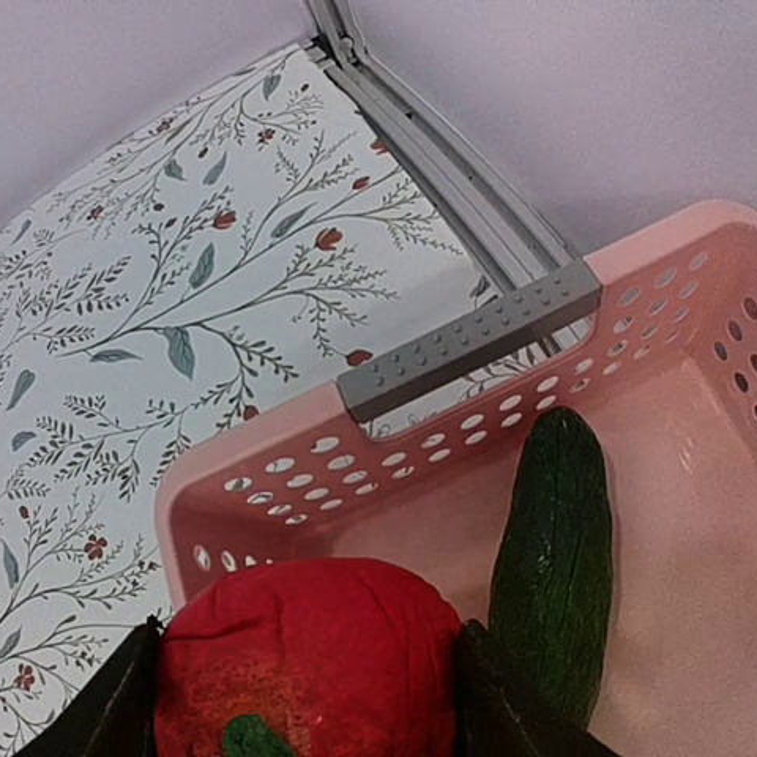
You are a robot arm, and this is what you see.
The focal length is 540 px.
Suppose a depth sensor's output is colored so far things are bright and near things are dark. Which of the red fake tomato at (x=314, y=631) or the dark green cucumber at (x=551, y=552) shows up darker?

The red fake tomato.

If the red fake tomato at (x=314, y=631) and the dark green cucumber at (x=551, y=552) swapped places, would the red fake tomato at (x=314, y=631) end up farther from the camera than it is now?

Yes.

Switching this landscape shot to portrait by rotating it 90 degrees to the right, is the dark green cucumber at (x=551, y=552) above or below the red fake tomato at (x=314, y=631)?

Below.

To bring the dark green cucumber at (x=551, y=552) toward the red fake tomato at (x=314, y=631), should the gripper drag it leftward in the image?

Yes.

